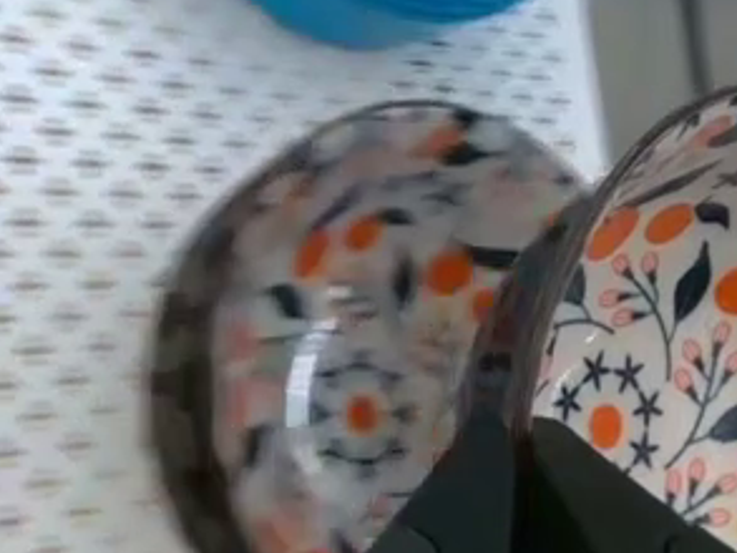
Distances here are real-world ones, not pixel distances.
Checking: how far is pixel x=421, y=544 from pixel x=489, y=28? Reply in plain English.
=> As the crow flies, pixel x=421, y=544 to pixel x=489, y=28 is 0.292 metres.
What distance is pixel x=76, y=209 from the camera at? Reply in plain English.
=> Seen from the camera, pixel x=76, y=209 lies at a depth of 0.243 metres.
What's the camera depth reading for pixel x=13, y=28? Reply in plain English.
=> The distance from the camera to pixel x=13, y=28 is 0.252 metres.
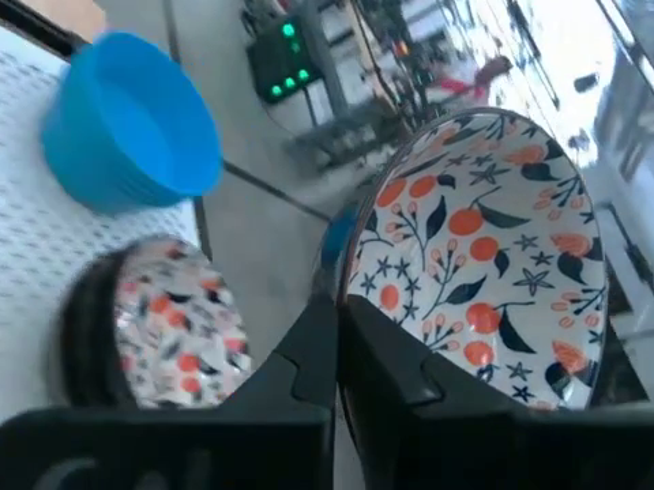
Checking: how far is pixel x=247, y=129 from pixel x=214, y=45? Reply in plain English.
=> As the crow flies, pixel x=247, y=129 to pixel x=214, y=45 is 0.646 metres.
What distance is pixel x=247, y=129 from the camera at? Reply in plain English.
=> Seen from the camera, pixel x=247, y=129 lies at a depth of 2.722 metres.
What's the camera depth reading for pixel x=645, y=237? Reply in plain English.
=> The distance from the camera to pixel x=645, y=237 is 2.901 metres.
